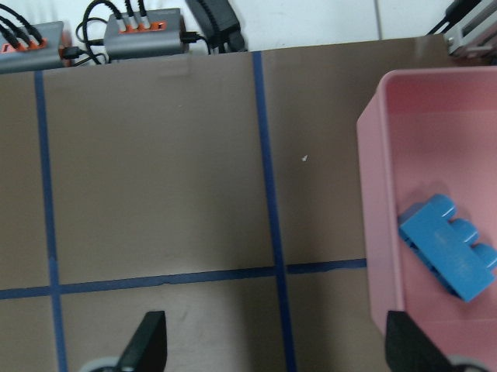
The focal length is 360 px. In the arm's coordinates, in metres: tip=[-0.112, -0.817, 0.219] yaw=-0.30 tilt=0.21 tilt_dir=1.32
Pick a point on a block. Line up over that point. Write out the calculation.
Block: at (443, 240)
Going straight down, the gripper lands at: (266, 260)
Offset right in the image ≈ 0.167 m
Offset up in the image ≈ 0.020 m
Image right, in the arm's axes = (cos(yaw), sin(yaw)) = (cos(-0.30), sin(-0.30)) = (0.955, -0.296)
Image up, in the arm's axes = (-sin(yaw), cos(yaw)) = (0.296, 0.955)
Move = offset right · image right + offset up · image up = 0.167 · (0.955, -0.296) + 0.020 · (0.296, 0.955) = (0.165, -0.030) m
New position = tip + move = (-0.112, -0.817) + (0.165, -0.030) = (0.053, -0.847) m
Length of the move = √(0.165² + (-0.030)²) = 0.168 m
Lined up to begin with (within 0.02 m)? 0.168 ≥ 0.02, so no
